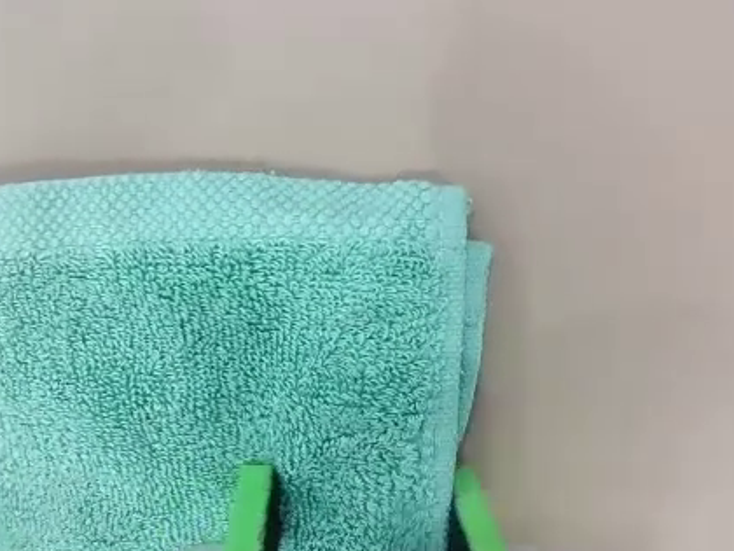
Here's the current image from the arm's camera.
Tell me how far into the scene the mint green towel at pixel x=131, y=359 sits, measured from the camera. Answer in centimeters. 13.9 cm
Tell me how far into the scene the spot at x=458, y=336 sits, measured from the camera. Answer in centimeters. 13.3 cm
Tell me how far into the scene the spot at x=278, y=439 sits, measured from the camera. Answer in centimeters. 13.5 cm
Tell me how far into the scene the spot at x=83, y=247 sits, measured from the camera. Answer in centimeters. 13.6 cm
Tell me how far into the scene the spot at x=486, y=485 sits, measured from the camera. Answer in centimeters. 14.9 cm
